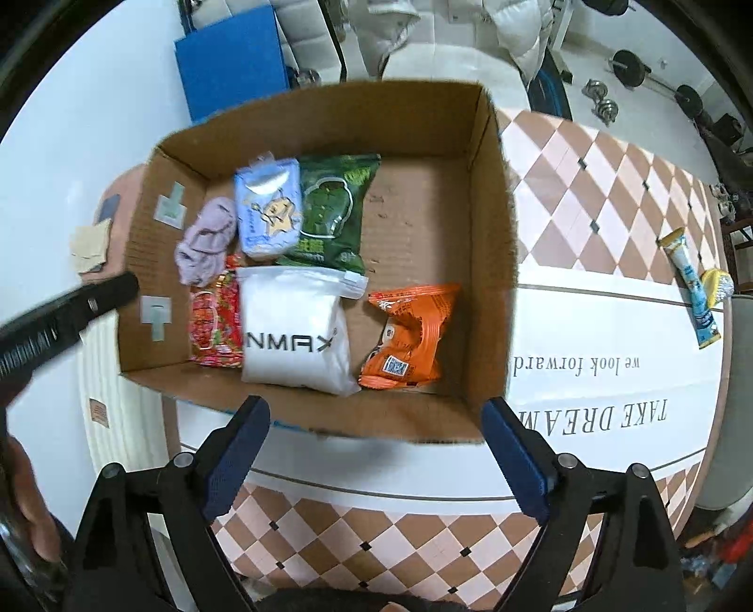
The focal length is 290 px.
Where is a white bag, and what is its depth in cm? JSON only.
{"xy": [294, 330], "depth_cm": 22.0}
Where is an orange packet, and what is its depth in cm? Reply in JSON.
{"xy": [412, 334], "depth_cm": 22.7}
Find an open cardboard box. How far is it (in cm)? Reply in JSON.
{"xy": [490, 226], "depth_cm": 19.0}
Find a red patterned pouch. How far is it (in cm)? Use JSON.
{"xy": [212, 320], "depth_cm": 25.2}
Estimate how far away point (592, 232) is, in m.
0.24
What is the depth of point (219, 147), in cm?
23.9
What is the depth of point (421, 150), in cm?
25.3
